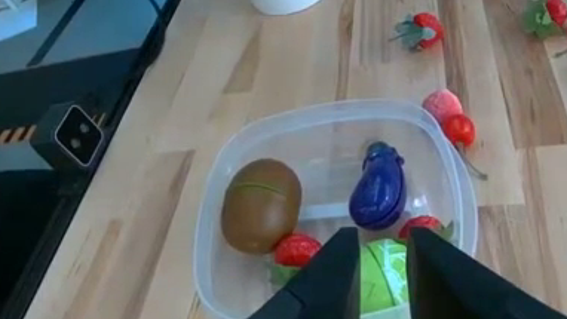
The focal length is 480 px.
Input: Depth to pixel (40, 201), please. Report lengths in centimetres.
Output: 52.2 centimetres.
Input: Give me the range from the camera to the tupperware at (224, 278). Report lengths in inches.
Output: The camera is 13.5 inches from the tupperware at (224, 278).
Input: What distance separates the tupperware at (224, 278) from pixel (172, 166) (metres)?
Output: roughly 0.128 metres
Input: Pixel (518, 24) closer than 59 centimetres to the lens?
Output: Yep.
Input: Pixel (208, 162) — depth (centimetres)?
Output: Maybe 42.3 centimetres.
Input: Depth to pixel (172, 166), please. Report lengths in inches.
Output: Roughly 17.0 inches from the viewpoint.
